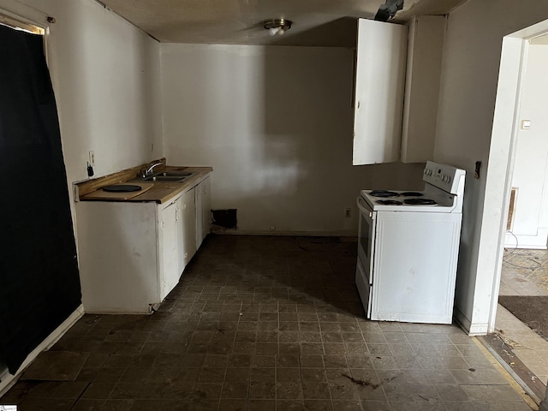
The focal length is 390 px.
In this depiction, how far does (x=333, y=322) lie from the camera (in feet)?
9.05

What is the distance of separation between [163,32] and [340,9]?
193 cm

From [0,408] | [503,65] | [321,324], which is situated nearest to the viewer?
[0,408]

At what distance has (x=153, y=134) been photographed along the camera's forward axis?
4.36 m

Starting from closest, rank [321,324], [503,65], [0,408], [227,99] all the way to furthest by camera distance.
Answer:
[0,408], [503,65], [321,324], [227,99]

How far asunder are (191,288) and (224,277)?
36 cm

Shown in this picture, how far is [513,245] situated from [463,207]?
7.76 feet

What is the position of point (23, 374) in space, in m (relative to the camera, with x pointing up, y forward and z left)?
(-0.91, 2.09, 1.35)

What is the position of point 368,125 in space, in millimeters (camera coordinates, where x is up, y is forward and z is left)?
(668, 3232, -790)

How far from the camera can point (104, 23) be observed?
3072 mm

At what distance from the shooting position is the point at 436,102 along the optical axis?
3.13 m

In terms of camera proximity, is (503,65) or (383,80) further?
(383,80)

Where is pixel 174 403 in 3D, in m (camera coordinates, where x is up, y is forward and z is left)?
(-0.99, 1.93, 0.50)

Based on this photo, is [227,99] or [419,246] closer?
[419,246]

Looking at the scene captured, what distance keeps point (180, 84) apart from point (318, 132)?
1.75 metres

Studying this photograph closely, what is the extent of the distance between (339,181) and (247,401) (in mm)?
3265

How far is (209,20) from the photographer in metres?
3.51

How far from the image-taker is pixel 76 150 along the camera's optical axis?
2.63 meters

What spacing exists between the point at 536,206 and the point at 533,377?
9.61 feet

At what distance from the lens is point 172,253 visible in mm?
3072

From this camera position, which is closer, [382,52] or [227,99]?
[382,52]

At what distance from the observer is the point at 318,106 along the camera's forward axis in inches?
183

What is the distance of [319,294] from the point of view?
3211 mm
